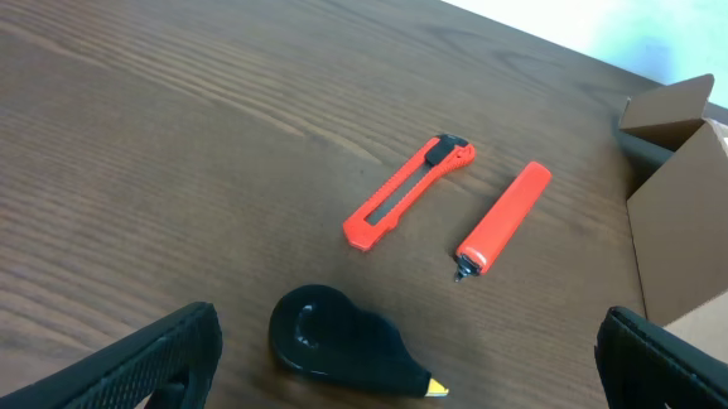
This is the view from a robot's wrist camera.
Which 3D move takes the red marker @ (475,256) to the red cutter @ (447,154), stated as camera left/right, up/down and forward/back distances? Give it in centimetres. 1.0 to the left, 6.8 up, 7.3 forward
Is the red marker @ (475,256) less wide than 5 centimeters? yes
